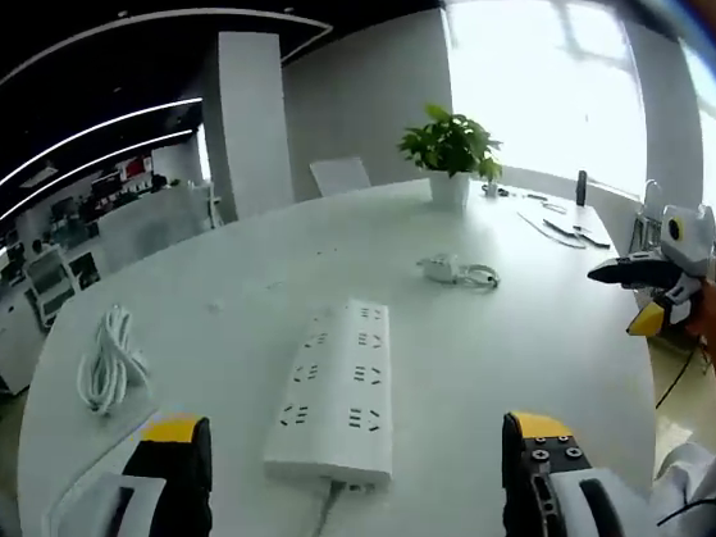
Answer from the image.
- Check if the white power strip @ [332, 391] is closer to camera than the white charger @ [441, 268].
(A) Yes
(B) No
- A
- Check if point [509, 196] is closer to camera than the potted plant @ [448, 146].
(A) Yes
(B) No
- B
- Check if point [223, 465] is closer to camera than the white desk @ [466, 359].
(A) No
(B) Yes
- B
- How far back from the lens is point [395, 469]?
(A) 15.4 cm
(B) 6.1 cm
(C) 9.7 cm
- A
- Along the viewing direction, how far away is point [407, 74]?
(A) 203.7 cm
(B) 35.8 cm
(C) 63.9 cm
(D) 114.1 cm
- A
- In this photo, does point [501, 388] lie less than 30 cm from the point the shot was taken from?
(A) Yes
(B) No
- A
